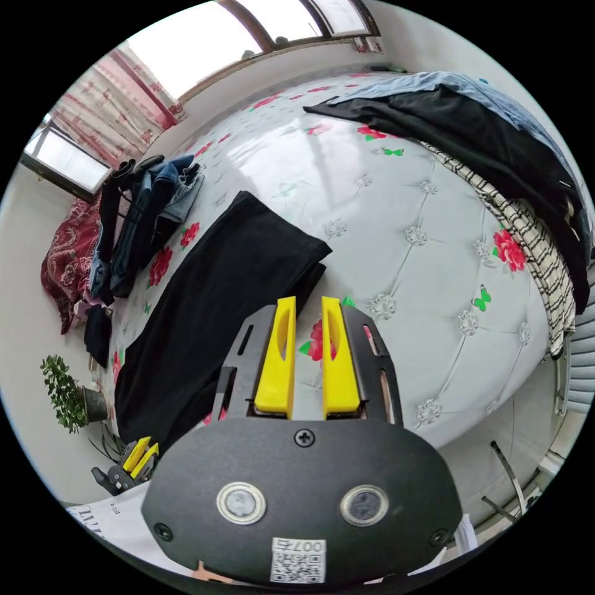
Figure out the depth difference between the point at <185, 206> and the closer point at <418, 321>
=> 0.239m behind.
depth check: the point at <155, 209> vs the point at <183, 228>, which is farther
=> That's the point at <183, 228>.
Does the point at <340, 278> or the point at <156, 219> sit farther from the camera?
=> The point at <156, 219> sits farther back.
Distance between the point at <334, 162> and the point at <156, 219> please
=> I'd say 0.516m.
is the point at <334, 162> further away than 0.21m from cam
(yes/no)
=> yes
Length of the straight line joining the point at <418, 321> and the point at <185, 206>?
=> Approximately 0.644m.
